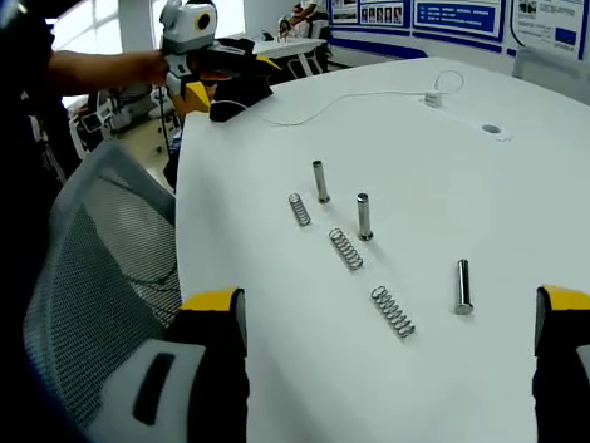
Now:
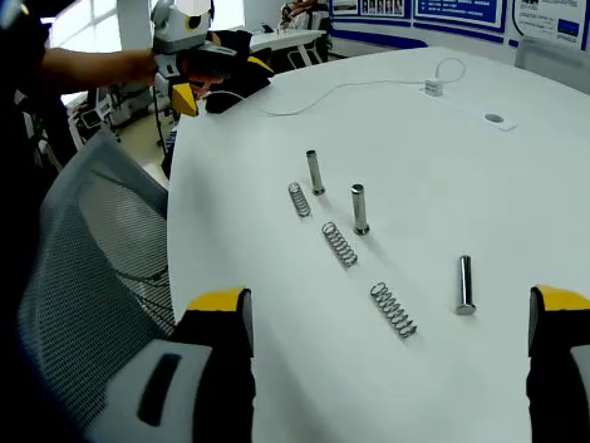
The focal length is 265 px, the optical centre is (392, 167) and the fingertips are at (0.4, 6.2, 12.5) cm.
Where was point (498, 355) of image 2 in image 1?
[495, 353]
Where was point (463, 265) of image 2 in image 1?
[461, 268]
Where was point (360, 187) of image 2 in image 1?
[365, 196]
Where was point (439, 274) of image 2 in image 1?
[438, 277]
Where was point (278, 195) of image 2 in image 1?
[279, 204]
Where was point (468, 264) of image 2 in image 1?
[465, 267]
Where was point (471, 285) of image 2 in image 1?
[469, 287]
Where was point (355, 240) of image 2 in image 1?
[360, 245]
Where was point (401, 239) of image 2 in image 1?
[402, 244]
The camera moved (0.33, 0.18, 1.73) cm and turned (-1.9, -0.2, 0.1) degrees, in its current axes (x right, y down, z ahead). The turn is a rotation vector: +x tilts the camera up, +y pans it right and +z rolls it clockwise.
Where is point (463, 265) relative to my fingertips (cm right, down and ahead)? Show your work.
Match in image 1: (461, 268)
Lens distortion: small
With the camera's turn undone = (461, 268) rotated by (1.9, 0.2, -0.1) degrees = (461, 258)
Parallax in y = 258 − 265 = -7 px, too small to triangulate
Depth ≈ 22.5 cm
Right of the camera ≈ 6.5 cm
Down from the camera ≈ 9.0 cm
Offset = (right, down, depth) − fingertips = (6.5, 9.0, 22.5) − (0.4, 6.2, 12.5) = (6.1, 2.8, 10.0) cm
Between the fingers? no
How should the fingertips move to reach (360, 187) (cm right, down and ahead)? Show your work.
Match in image 1: (365, 196)
Lens distortion: small
With the camera's turn undone = (365, 196) rotated by (1.9, 0.2, -0.1) degrees = (366, 187)
Parallax in x = 366 − 360 = 6 px, too small to triangulate
Depth ≈ 24.1 cm
Right of the camera = (x − centre x) × depth / focal length = (360 − 392) × 24.1 / 265 = -2.9 cm
Down from the camera = (y − centre y) × depth / focal length = (187 − 167) × 24.1 / 265 = 1.8 cm
Offset = (right, down, depth) − fingertips = (-2.9, 1.8, 24.1) − (0.4, 6.2, 12.5) = (-3.3, -4.4, 11.6) cm
Between the fingers? no
